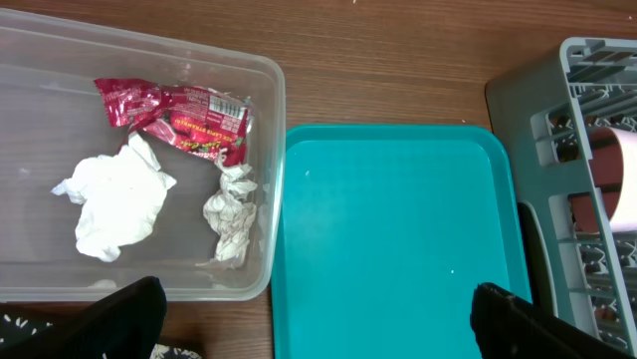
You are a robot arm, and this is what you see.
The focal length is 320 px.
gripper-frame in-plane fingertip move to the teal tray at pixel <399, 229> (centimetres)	right: 9.1, then down: 14.0
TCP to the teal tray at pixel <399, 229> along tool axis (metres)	0.236
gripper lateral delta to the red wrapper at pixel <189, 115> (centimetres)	left: 12.5
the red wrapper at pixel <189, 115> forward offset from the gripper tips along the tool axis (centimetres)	23.7
